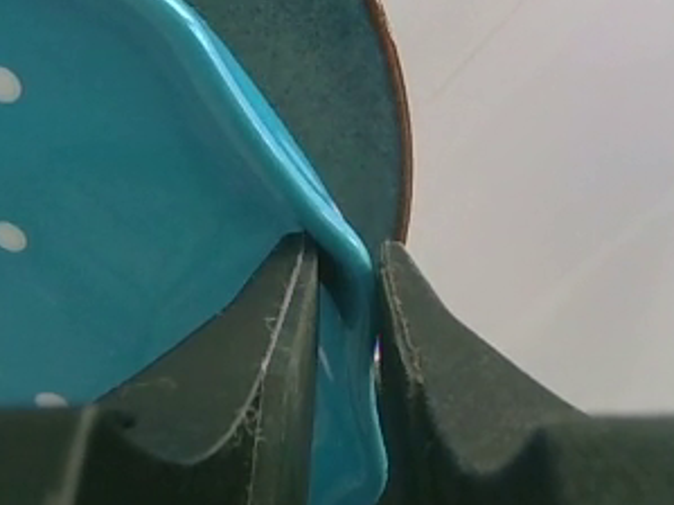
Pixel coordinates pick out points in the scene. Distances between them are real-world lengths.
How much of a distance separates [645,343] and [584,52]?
29.0 centimetres

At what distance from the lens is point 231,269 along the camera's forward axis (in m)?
0.160

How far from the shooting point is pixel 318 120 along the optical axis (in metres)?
0.202

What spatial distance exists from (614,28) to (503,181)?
0.193 meters

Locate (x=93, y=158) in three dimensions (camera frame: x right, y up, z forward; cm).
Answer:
(-4.2, 1.6, 15.3)

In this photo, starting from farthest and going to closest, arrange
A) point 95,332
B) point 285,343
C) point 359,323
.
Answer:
point 95,332
point 359,323
point 285,343

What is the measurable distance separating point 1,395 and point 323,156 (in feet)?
0.287

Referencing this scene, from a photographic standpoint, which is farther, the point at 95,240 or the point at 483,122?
the point at 483,122

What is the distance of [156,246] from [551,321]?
805 mm

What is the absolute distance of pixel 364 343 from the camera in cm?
15.0

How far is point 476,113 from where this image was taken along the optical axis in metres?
0.928

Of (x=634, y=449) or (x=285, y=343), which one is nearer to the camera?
(x=634, y=449)

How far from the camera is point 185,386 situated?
0.086 m

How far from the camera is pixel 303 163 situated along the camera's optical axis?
5.61 inches

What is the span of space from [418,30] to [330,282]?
27.17 inches

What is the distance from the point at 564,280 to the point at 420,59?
0.268 meters

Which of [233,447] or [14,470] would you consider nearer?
[14,470]

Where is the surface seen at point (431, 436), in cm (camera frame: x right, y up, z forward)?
(0.7, -1.4, 7.0)

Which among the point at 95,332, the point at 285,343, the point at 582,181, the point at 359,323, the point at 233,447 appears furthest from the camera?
the point at 582,181

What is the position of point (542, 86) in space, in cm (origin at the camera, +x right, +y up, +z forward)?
(20.8, 16.8, 88.2)

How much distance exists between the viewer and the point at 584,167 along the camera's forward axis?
87.2 centimetres

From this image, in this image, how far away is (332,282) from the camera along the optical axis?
0.482 feet

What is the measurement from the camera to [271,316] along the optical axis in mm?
106
